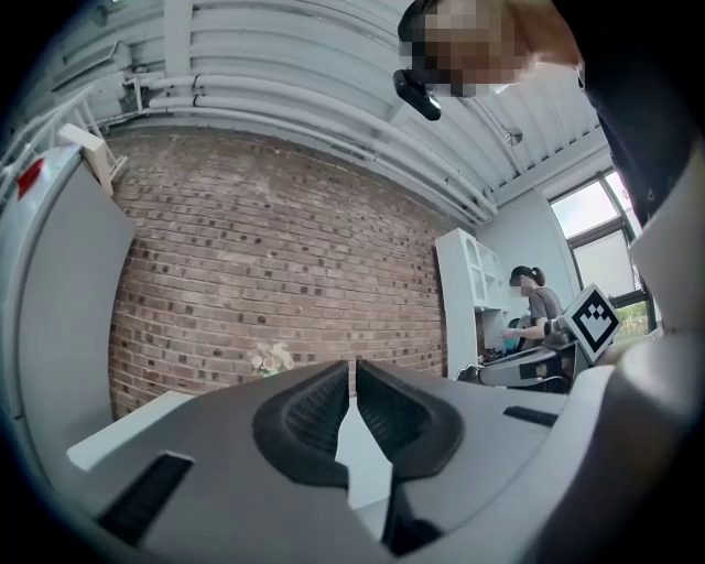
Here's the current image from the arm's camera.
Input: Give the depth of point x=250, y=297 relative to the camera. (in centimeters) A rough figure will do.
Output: 79 cm.
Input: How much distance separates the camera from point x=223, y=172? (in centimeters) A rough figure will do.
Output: 87 cm.
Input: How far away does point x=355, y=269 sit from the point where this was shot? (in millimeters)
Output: 1112 mm.
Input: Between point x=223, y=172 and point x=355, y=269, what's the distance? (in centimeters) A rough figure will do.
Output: 116 cm.
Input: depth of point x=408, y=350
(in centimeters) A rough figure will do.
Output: 112 cm.
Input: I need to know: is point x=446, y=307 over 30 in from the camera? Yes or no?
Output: Yes.
